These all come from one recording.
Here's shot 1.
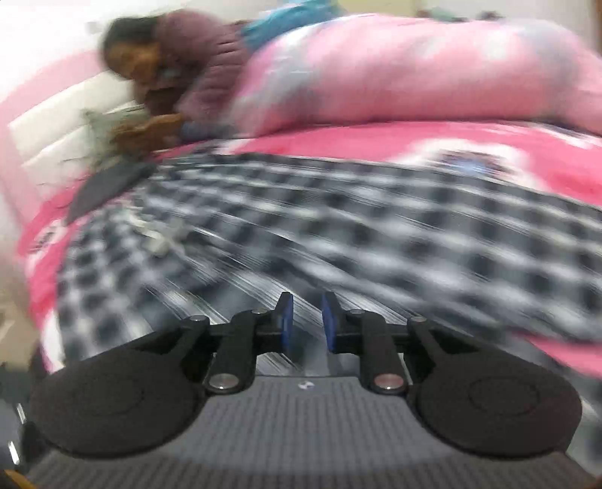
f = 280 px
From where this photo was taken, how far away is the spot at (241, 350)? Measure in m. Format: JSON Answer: {"result_m": 0.073}
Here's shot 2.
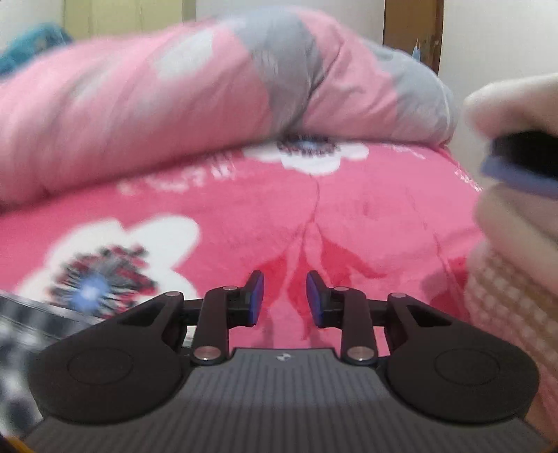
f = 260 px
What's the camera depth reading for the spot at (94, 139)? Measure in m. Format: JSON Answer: {"result_m": 0.272}
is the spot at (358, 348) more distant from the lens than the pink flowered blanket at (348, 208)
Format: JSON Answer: {"result": false}
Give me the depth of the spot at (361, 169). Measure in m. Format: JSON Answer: {"result_m": 0.403}
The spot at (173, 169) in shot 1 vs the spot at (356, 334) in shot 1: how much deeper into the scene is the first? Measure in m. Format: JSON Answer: {"result_m": 0.343}
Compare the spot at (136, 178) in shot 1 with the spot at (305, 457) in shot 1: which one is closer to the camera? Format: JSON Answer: {"result": "spot at (305, 457) in shot 1"}
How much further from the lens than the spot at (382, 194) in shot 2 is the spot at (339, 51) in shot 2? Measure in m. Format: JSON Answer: {"result_m": 0.057}
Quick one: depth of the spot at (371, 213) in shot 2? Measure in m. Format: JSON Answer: {"result_m": 0.301}
